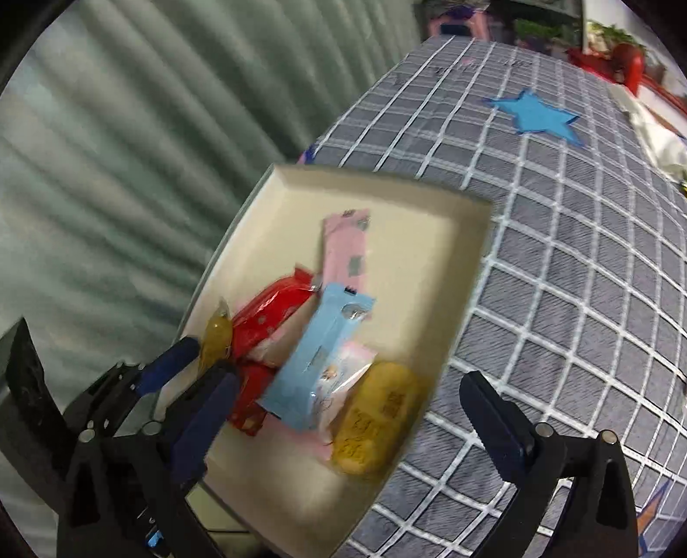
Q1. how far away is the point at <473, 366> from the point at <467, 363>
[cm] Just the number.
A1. 0.5

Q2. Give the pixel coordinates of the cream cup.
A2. not in frame

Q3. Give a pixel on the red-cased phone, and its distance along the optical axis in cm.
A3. not in this picture

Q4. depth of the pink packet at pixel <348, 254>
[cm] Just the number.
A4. 18.4

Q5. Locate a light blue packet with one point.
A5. <318, 358>

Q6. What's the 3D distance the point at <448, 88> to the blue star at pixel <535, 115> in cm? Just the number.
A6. 11.0

